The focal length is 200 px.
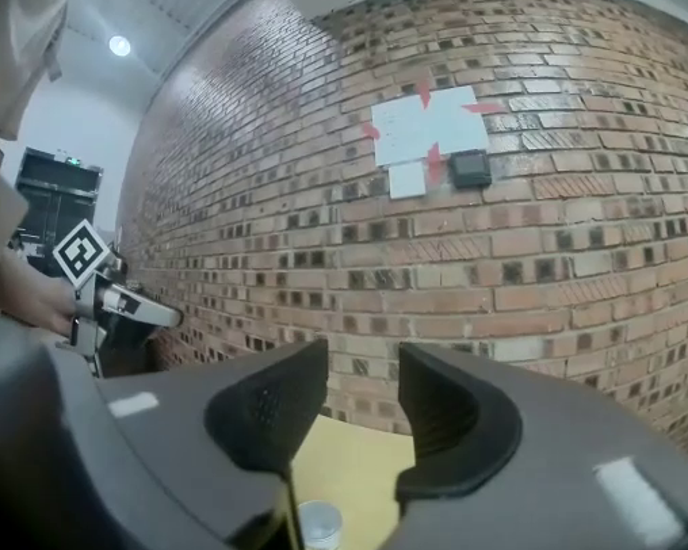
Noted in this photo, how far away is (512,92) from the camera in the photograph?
29.9cm

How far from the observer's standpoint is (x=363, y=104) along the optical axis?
497 millimetres

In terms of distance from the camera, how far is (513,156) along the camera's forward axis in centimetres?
33.2

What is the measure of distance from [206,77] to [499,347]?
2.563 meters

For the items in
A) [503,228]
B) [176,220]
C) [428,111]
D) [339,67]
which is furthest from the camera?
[176,220]

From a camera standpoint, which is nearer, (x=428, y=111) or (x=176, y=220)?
(x=428, y=111)

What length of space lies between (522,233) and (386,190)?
34.1 cm

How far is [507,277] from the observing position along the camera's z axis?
370 millimetres

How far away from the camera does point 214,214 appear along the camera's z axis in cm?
85.5

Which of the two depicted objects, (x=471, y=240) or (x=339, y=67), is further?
(x=339, y=67)

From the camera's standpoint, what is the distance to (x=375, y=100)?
478 millimetres

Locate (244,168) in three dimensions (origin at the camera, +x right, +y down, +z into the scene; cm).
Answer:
(-43.0, -43.1, 75.2)

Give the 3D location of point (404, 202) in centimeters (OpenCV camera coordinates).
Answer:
(14.7, -17.6, 46.6)

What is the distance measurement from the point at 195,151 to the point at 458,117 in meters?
1.455

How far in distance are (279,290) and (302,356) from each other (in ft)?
1.963

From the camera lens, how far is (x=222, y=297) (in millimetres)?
825

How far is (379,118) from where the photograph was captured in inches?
18.75

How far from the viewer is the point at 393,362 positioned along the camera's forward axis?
501 millimetres

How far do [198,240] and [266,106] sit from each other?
72.6cm

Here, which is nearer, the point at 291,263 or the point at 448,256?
the point at 448,256

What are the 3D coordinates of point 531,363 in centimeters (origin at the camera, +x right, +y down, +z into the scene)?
(41.4, 22.1, 34.9)

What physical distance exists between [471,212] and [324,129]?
52.0 cm

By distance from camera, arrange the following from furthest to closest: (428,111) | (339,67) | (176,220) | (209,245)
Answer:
(176,220) > (209,245) > (339,67) > (428,111)
